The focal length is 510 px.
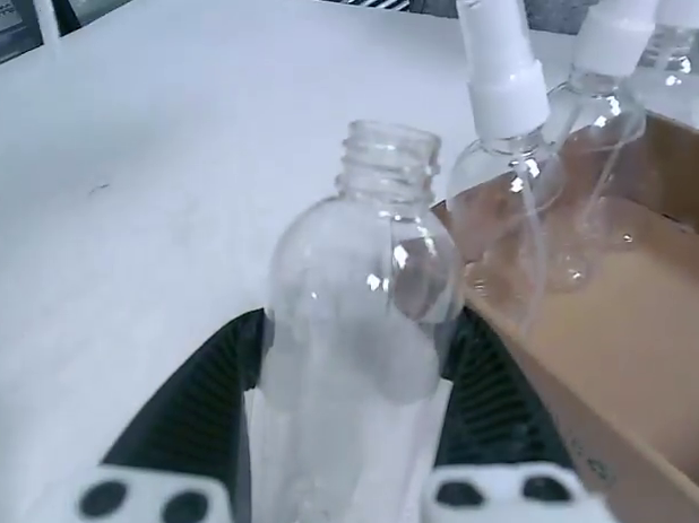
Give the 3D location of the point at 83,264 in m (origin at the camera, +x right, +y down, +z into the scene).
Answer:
(-0.158, 0.002, 0.307)

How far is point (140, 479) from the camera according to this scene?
0.08 m

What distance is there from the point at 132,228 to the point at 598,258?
0.899 ft

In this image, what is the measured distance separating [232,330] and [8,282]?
246 millimetres

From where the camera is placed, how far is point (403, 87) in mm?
430

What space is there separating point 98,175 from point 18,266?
0.09 metres

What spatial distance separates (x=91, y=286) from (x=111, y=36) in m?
0.42

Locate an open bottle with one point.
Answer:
[359, 299]

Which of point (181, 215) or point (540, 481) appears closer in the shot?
point (540, 481)

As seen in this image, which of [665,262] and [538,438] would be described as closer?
[538,438]

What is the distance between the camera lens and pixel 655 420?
0.652 feet

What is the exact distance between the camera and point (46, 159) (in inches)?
15.83

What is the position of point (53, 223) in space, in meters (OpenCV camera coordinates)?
(-0.195, -0.025, 0.341)

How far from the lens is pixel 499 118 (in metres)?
0.15

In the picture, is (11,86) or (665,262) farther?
(11,86)

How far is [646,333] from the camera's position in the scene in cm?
22.7

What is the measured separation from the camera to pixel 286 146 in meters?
0.38

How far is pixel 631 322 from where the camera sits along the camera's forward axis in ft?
0.76
